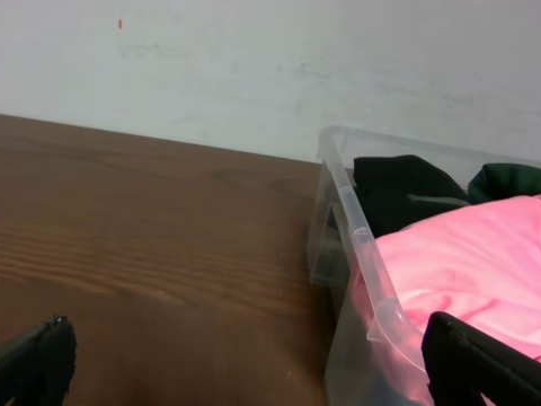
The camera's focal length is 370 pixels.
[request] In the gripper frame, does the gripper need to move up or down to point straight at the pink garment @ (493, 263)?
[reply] Down.
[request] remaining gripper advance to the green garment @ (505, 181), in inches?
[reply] 9.6 in.
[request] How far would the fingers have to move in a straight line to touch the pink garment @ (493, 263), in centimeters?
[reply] 19.8 cm.
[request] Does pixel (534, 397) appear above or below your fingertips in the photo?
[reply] Below.
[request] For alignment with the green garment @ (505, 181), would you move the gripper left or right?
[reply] Right.
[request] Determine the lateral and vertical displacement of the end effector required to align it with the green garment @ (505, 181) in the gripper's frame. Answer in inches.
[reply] Right: 9.7 in, down: 2.3 in.
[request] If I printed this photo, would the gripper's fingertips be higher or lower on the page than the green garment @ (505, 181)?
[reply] Lower.
